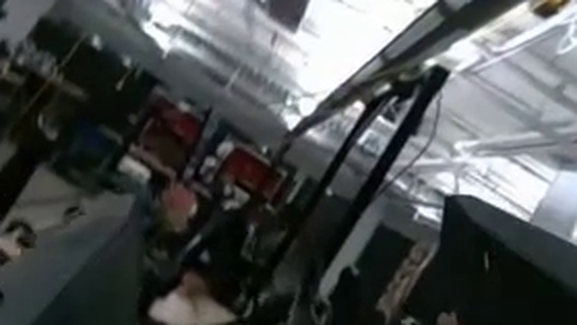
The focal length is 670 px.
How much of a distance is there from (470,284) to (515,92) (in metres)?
5.213

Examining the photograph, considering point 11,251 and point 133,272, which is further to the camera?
point 11,251

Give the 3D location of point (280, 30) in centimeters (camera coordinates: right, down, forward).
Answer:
(-7.5, -107.5, 537.5)

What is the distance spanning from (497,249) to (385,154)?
5.900ft

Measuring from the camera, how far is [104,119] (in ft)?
16.836

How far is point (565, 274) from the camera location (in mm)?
80

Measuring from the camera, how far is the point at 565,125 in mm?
4948

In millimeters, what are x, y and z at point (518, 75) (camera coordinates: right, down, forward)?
(1603, -618, 4793)

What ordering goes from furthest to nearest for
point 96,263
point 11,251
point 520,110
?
point 520,110, point 11,251, point 96,263

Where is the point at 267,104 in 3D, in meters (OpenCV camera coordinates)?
(-0.176, -0.471, 5.373)

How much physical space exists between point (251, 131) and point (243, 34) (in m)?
0.794

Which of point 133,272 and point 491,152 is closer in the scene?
point 133,272

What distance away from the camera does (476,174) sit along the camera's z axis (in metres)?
5.433

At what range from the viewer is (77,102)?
5.112m

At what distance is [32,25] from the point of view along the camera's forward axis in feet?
16.795

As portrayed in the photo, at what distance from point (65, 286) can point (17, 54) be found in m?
5.535

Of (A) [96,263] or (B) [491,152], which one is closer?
(A) [96,263]

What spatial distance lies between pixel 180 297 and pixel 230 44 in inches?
138.76

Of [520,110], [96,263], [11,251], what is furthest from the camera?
[520,110]

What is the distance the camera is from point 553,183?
16.655 ft

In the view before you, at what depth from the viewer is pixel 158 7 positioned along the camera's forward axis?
17.362ft

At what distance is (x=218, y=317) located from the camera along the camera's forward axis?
2181 mm

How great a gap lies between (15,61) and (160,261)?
374.6cm
